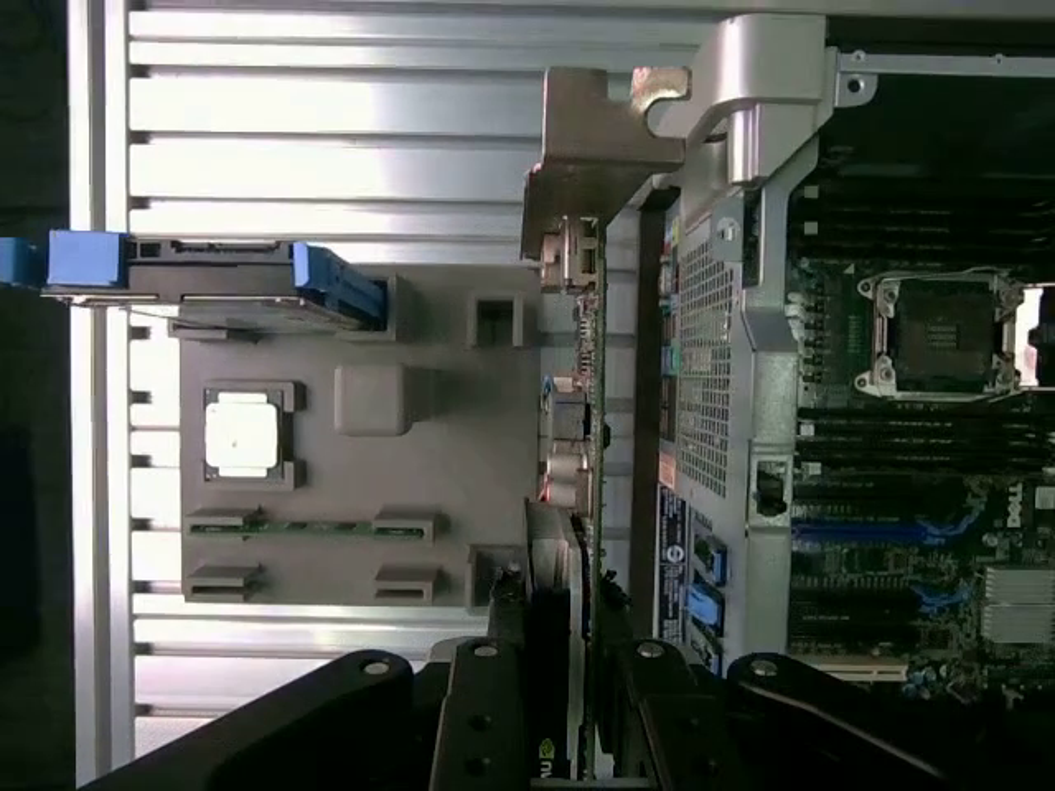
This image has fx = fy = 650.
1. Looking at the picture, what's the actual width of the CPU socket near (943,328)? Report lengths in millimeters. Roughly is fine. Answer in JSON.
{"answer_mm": 80}
